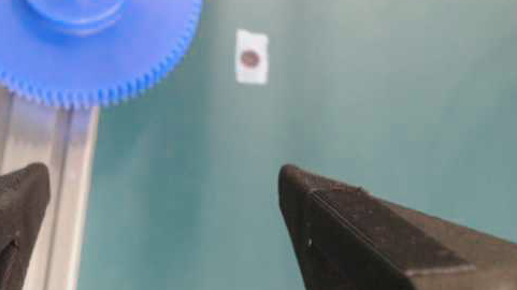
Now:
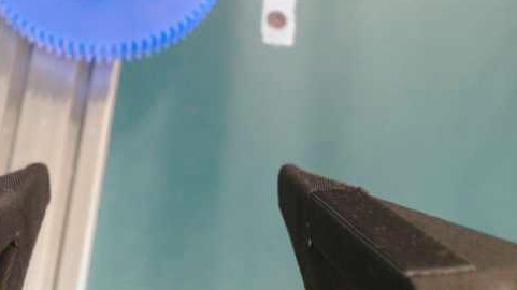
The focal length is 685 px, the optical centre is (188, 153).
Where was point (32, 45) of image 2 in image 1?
[13, 95]
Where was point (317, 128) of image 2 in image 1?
[292, 163]
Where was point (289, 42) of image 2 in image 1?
[263, 79]
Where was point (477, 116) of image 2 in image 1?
[447, 145]
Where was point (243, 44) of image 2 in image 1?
[218, 84]
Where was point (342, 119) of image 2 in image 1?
[316, 153]
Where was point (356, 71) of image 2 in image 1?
[328, 106]
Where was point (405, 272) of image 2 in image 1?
on the gripper
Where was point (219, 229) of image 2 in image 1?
[201, 265]
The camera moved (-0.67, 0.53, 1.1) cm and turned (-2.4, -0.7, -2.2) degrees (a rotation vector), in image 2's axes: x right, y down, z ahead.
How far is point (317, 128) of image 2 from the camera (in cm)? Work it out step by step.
Match in image 1: (292, 163)
Lens distortion: small
Corrected for the turn = (292, 163) rotated by (2.4, 0.7, 2.2) degrees = (301, 138)
Disparity in x = 301 - 317 = -16 px
Pixels from centre = 301 - 188 = 113 px
Depth = (focal length × move right - pixels from centre × move ahead) / disparity = (685 × (-0.67) - 113 × 1.1) / (-16) = (-458.95 - 124.3) / (-16) = -583.25 / (-16) = 36.5 cm
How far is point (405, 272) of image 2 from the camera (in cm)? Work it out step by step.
Match in image 1: it moves with the camera, so can't triangulate
Estimated depth ≈ 9.8 cm
